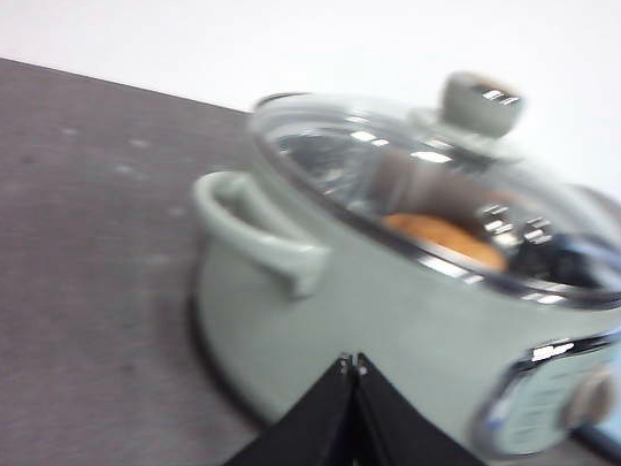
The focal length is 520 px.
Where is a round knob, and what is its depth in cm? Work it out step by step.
Location: (480, 106)
Endpoints: (444, 92), (516, 119)
Span in pixels = √((516 − 444)² + (119 − 92)²) = 77 px
True span ≈ 4.0 cm
Distance = focal length × true span ÷ span in pixels = 520 × 4.0 ÷ 77 = 27.0 cm
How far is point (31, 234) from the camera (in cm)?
35.8
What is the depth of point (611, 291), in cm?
24.2
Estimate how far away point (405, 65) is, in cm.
84.1
